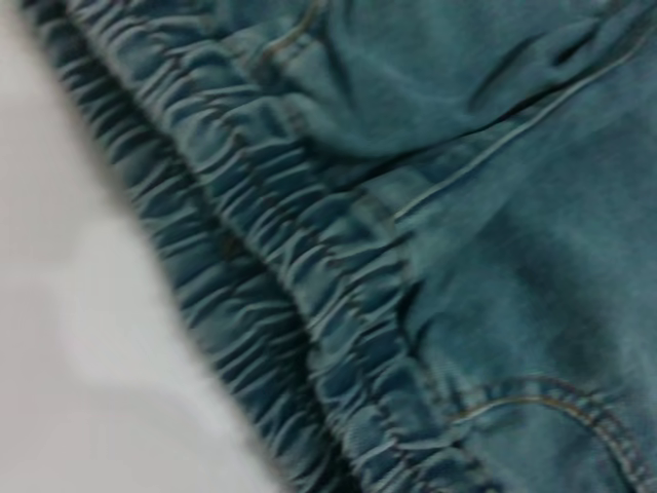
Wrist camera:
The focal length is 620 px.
camera range gap point <553, 223> over point <244, 17> (millimetres) ... 44
distance from camera to point <254, 368> (millimetres) ... 202
nearest to cam (point <31, 174>|point <361, 185>) ... point <31, 174>
